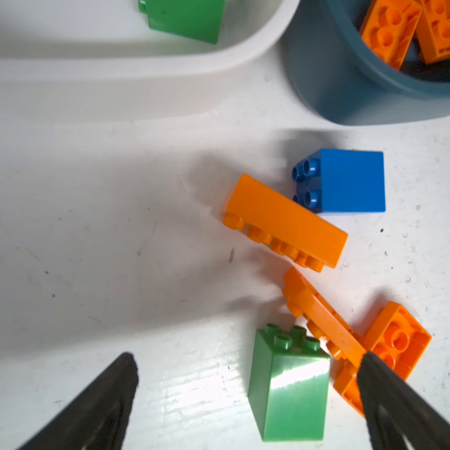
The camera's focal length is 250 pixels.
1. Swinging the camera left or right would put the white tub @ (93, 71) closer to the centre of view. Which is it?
left
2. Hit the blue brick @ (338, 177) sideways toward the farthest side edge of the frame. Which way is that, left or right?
left
